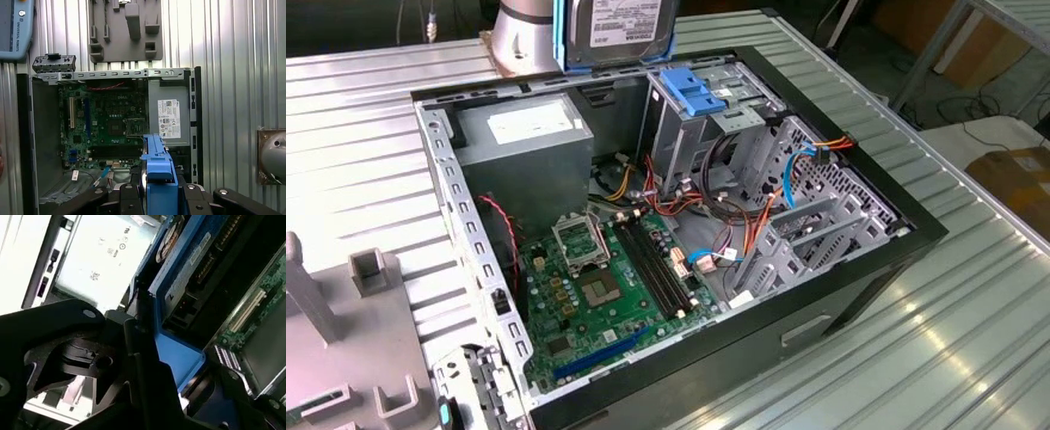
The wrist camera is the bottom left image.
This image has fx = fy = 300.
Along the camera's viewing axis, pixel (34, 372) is 8.9 cm out.
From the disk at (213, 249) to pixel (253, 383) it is 37.7 cm.
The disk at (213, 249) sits 12.1 cm from the camera.
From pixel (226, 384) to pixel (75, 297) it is 27.5 cm.
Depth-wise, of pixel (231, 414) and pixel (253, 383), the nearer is pixel (231, 414).
